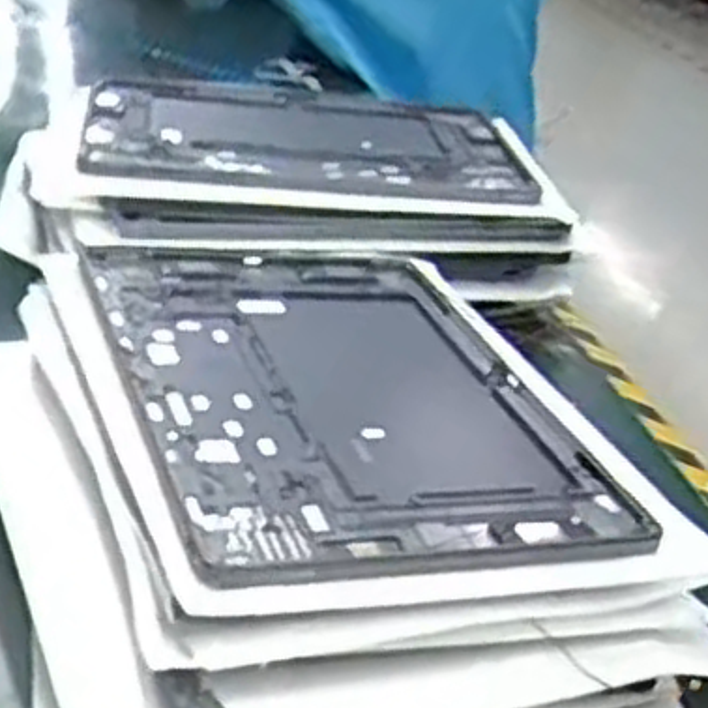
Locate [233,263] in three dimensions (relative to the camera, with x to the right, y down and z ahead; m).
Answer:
(-0.057, -0.042, 0.591)

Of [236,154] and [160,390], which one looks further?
[236,154]

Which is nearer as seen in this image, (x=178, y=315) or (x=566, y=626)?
(x=566, y=626)

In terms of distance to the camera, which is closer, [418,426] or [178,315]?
[418,426]

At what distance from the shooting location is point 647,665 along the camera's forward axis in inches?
15.94

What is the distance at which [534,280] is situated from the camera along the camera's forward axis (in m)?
0.676

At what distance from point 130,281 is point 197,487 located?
0.547 feet

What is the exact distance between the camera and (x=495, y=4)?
1138mm

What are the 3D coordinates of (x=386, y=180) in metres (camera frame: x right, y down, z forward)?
(0.019, -0.096, 0.695)

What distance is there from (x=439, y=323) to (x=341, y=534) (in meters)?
0.190

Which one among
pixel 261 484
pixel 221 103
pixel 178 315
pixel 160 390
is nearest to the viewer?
pixel 261 484

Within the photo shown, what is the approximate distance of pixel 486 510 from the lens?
0.428m

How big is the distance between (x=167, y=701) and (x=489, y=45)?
35.26 inches

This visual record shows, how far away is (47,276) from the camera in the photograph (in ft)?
1.853

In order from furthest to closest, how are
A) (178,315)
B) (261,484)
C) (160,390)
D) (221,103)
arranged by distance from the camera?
(221,103) → (178,315) → (160,390) → (261,484)

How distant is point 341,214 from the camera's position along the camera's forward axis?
65.4cm

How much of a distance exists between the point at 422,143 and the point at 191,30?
0.690m

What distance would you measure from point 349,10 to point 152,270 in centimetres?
61.6

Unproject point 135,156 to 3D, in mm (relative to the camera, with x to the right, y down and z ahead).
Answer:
(-117, -105, 678)

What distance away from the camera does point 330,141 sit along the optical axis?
2.415 ft

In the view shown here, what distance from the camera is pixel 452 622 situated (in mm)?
386

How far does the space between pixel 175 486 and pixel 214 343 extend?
0.381ft

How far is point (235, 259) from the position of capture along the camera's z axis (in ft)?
1.957
